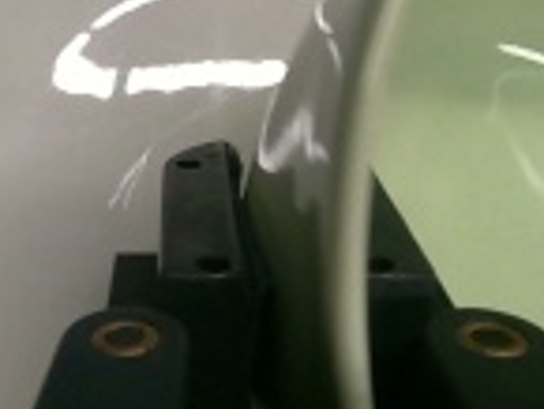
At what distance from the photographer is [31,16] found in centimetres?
12.1

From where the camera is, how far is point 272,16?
0.139 metres

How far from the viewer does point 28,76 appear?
12.1 cm

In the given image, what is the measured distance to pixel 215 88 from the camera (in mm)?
135

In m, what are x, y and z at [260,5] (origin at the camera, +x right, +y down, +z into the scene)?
(-0.002, -0.034, 0.139)

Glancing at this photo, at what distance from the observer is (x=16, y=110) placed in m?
0.121

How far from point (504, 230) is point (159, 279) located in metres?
0.098

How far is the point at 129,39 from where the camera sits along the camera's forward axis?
12.9 centimetres

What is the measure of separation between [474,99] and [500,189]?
1.8 centimetres

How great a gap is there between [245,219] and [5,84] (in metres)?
0.048

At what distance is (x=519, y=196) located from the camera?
6.35 inches

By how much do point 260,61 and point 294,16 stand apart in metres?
0.010

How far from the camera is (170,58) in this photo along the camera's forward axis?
13.2 centimetres

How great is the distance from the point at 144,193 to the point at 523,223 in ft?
0.247

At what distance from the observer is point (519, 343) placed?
0.076 meters

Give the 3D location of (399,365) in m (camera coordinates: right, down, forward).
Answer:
(0.012, 0.015, 0.079)

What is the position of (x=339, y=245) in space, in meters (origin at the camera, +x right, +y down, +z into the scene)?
(0.006, 0.004, 0.077)

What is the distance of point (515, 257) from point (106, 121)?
83 mm
